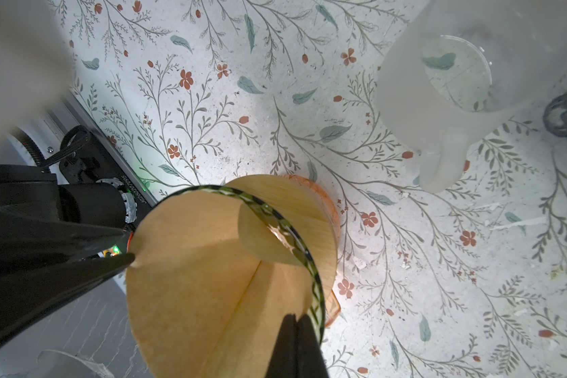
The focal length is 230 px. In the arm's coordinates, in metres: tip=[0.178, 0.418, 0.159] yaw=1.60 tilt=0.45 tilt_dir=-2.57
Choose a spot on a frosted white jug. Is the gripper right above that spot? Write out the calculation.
Frosted white jug: at (475, 56)
Going straight down, the gripper lands at: (330, 237)
Error right in the picture: about 0.122 m
Error up in the picture: about 0.154 m
Picture right, in the arm's axes = (cos(yaw), sin(yaw)) = (cos(1.60), sin(1.60)) = (-0.029, 1.000)
Picture up, in the arm's axes = (-sin(yaw), cos(yaw)) = (-1.000, -0.029)
Move = error right * picture right + error up * picture up = 0.122 * (-0.029, 1.000) + 0.154 * (-1.000, -0.029) = (-0.158, 0.118) m
Goal = tip + move = (0.178, 0.418) + (-0.158, 0.118) = (0.020, 0.536) m
Distance to move = sqrt((-0.158)^2 + 0.118^2) = 0.197 m
Lined up (within 0.02 m)? 0.197 >= 0.02, so no
